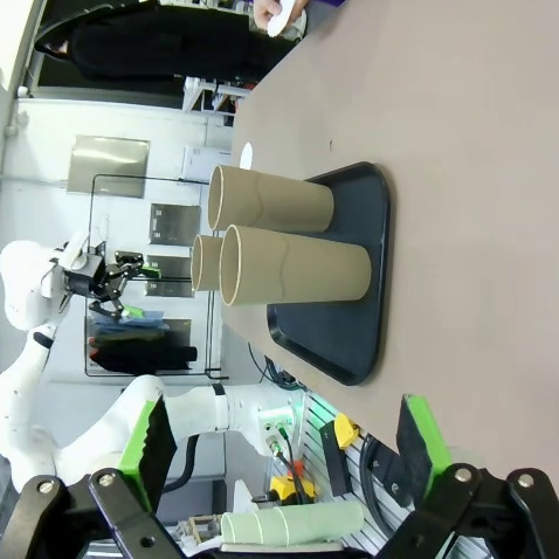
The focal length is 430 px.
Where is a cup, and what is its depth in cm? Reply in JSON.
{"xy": [254, 199], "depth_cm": 51.1}
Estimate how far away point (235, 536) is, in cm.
61.3
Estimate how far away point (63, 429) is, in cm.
388.6
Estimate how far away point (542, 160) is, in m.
0.26
